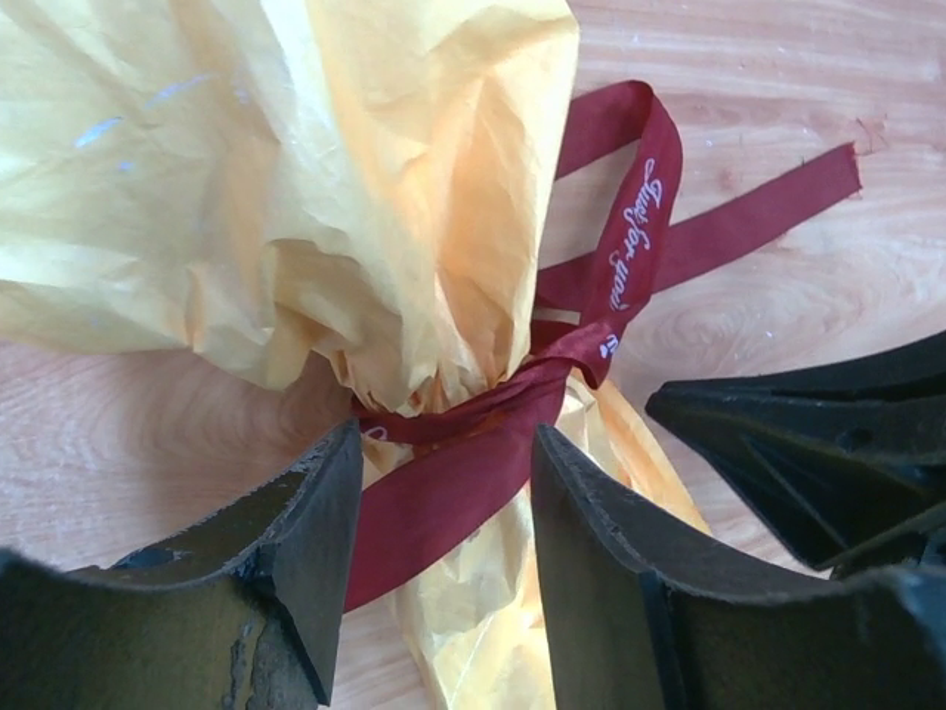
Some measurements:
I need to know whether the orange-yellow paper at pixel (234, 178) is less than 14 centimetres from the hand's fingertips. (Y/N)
Y.
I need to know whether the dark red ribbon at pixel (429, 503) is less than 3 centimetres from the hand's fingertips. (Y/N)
Y.
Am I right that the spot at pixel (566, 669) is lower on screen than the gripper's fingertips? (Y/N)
Y.
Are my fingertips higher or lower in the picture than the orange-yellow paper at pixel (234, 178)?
Lower.
